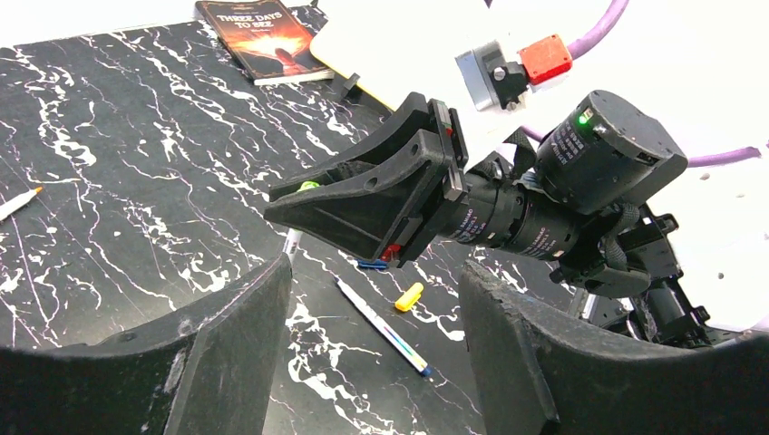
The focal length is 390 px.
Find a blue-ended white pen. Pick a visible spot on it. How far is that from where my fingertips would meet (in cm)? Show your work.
Where the fingertips would meet: at (372, 270), depth: about 14.9 cm
Blue-ended white pen: at (399, 343), depth: about 39.1 cm
Forward = object depth - fingertip depth = 39.1 - 14.9 = 24.2 cm
Right of the fingertips: about 2.4 cm
Down from the fingertips: about 10.4 cm
Total distance = sqrt(forward^2 + right^2 + down^2) = sqrt(24.2^2 + 2.4^2 + 10.4^2) = 26.4 cm
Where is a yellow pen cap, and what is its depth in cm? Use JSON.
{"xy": [407, 299], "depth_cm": 42.4}
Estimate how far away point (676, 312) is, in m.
0.39
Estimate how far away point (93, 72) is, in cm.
46.6
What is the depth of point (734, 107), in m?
0.53
